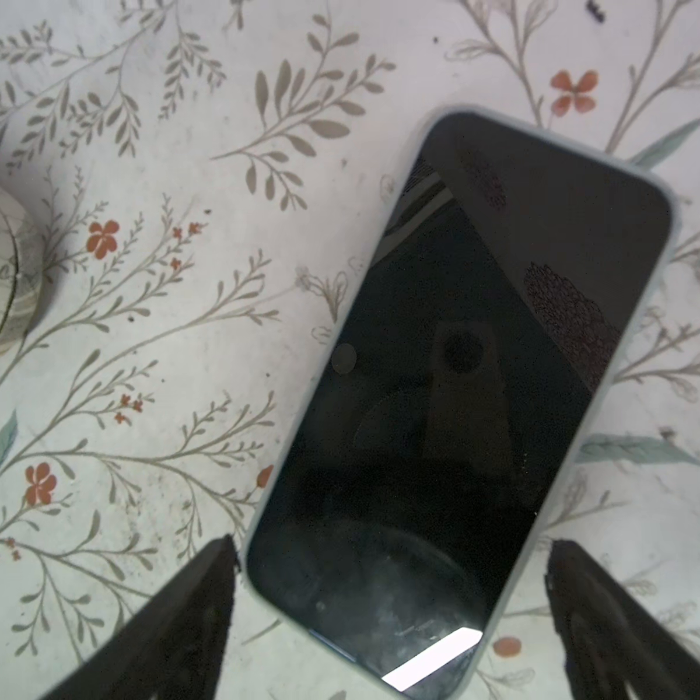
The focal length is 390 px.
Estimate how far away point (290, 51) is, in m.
0.135
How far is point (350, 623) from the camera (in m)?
0.123
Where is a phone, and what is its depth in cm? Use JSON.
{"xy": [528, 234], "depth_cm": 11.3}
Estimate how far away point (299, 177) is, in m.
0.133
